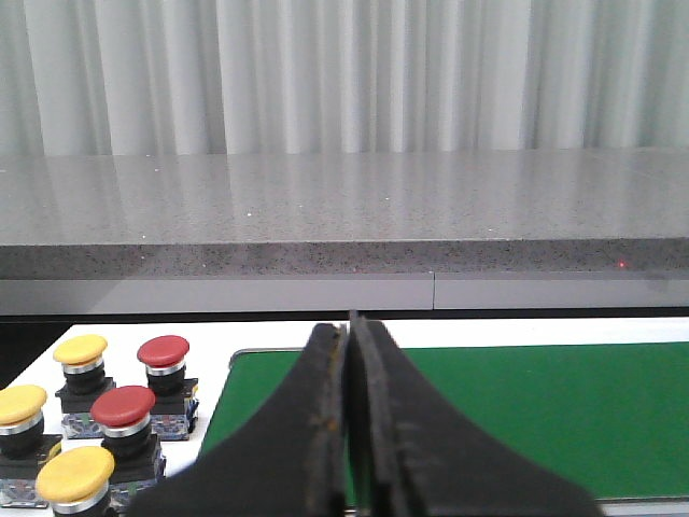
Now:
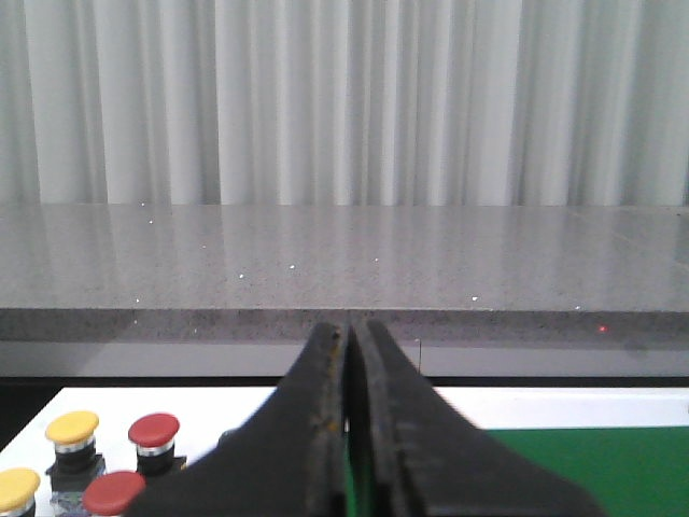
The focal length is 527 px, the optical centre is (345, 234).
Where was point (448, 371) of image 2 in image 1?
[463, 303]
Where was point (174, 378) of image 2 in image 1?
[185, 315]
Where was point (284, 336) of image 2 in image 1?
[294, 270]
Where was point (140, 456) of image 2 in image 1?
[150, 375]
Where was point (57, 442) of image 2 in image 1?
[65, 362]
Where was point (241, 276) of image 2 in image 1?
[249, 214]
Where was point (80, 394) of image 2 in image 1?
[88, 327]
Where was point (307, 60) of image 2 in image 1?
[312, 0]
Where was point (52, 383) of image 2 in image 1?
[61, 321]
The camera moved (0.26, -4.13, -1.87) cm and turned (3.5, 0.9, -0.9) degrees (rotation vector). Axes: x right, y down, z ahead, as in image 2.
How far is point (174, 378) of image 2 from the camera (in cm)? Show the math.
Same point in image 1: (185, 315)
Lens distortion: small
Corrected for the turn = (185, 315) rotated by (-3.5, -0.9, 0.9) degrees = (173, 346)
Shift in y = 346 - 378 = -32 px
Pixels from centre = 346 - 234 = 112 px
Depth = (focal length * move down - pixels from centre * move ahead) / shift = (527 * (-4.13) - 112 * (-1.87)) / (-32) = (-2176.51 - (-209.44)) / (-32) = -1967.07 / (-32) = 61.5 cm
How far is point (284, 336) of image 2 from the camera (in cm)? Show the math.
Same point in image 1: (294, 270)
Lens distortion: small
Corrected for the turn = (294, 270) rotated by (-3.5, -0.9, 0.9) degrees = (284, 302)
Shift in y = 302 - 336 = -34 px
Pixels from centre = 302 - 234 = 68 px
Depth = (focal length * move down - pixels from centre * move ahead) / shift = (527 * (-4.13) - 68 * (-1.87)) / (-34) = (-2176.51 - (-127.16)) / (-34) = -2049.35 / (-34) = 60.3 cm
